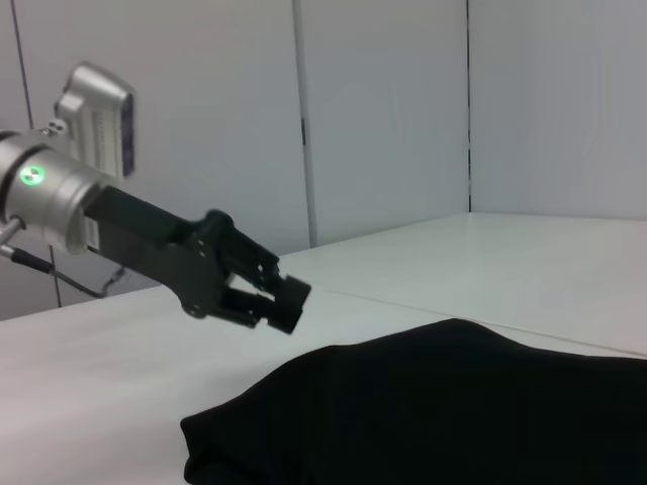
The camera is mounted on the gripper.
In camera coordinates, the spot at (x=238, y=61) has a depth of ninety-three centimetres.
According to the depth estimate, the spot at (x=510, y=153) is one hundred sixteen centimetres from the camera.
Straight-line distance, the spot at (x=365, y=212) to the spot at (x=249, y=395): seventy-one centimetres.
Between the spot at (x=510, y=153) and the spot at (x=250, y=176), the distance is fifty centimetres.
